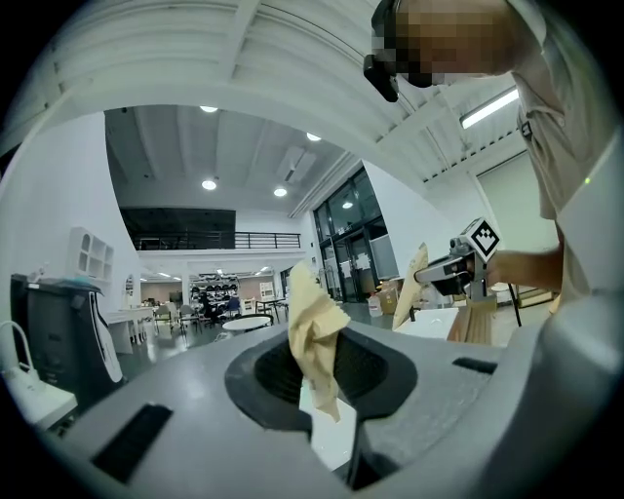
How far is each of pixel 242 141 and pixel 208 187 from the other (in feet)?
7.11

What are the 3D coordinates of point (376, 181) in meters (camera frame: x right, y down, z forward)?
(1.843, -1.969, 3.934)

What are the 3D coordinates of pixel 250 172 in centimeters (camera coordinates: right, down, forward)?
(-284.7, -340.4, 581.7)

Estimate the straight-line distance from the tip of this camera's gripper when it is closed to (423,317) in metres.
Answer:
1.56

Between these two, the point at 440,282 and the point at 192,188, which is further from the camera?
the point at 192,188

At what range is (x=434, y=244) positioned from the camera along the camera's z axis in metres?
2.80

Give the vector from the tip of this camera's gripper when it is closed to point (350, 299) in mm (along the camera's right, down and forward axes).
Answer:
(1413, 1961, 5394)

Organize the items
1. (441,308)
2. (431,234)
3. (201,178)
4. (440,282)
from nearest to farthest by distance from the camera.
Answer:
1. (440,282)
2. (441,308)
3. (431,234)
4. (201,178)

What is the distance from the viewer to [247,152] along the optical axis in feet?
16.34

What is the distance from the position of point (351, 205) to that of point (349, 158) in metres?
1.74

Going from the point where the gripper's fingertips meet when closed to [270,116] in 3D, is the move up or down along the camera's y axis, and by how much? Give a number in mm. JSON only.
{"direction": "up", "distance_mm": 1218}

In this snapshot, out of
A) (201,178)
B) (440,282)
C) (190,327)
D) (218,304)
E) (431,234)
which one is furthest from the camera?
(201,178)

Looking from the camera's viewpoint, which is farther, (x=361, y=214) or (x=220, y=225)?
(x=220, y=225)

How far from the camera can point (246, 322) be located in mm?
1436

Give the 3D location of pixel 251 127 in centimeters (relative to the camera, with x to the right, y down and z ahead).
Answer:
(-219.1, -422.1, 402.5)

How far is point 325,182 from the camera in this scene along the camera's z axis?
5759mm

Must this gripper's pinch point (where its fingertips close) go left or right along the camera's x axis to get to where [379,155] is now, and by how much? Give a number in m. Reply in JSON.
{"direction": "right", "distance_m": 0.866}

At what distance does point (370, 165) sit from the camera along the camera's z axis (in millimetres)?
4048

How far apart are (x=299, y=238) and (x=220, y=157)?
534.1 cm

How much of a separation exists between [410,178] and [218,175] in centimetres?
728.0

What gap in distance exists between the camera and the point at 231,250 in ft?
18.86

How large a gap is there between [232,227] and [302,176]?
412.3 centimetres

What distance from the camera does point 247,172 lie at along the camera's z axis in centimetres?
590.3

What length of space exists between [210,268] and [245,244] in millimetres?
1986

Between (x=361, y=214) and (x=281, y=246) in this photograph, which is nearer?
(x=361, y=214)

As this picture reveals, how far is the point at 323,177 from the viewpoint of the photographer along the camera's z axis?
215.15 inches

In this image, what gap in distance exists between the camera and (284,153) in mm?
5248
